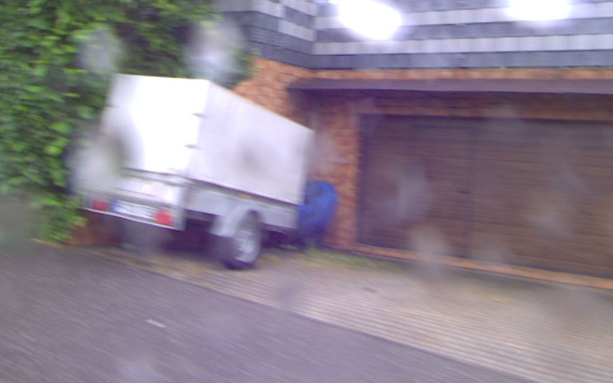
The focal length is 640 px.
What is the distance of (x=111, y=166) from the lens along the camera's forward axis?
6.10 meters

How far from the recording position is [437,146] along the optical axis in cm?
946

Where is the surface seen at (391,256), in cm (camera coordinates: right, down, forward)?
(127, 92, 948)

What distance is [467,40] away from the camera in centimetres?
892

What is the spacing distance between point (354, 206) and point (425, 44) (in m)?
2.63

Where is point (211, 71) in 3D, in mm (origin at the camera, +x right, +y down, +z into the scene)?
(-1360, -1665, 9060)

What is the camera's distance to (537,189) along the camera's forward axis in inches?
343

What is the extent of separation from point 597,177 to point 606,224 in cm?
60

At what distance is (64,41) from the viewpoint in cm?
603

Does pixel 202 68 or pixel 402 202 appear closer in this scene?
pixel 202 68

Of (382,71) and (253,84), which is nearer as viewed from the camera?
(253,84)

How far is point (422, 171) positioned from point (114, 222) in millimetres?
4738

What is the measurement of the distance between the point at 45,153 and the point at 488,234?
6005 millimetres

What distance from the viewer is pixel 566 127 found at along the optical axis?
27.9 feet

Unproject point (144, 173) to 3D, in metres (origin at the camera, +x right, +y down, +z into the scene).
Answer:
(-1.50, -0.16, 5.96)

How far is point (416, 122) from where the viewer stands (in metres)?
9.58

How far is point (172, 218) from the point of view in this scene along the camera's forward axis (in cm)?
575

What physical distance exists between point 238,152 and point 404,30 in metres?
4.25

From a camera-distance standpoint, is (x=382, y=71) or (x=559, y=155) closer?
(x=559, y=155)

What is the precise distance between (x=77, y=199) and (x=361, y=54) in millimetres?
5137

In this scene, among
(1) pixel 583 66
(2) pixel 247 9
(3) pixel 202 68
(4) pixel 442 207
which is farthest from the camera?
(4) pixel 442 207

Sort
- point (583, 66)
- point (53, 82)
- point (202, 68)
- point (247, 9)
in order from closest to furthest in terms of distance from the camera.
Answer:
point (53, 82)
point (202, 68)
point (583, 66)
point (247, 9)

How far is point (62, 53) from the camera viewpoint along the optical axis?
5841 millimetres
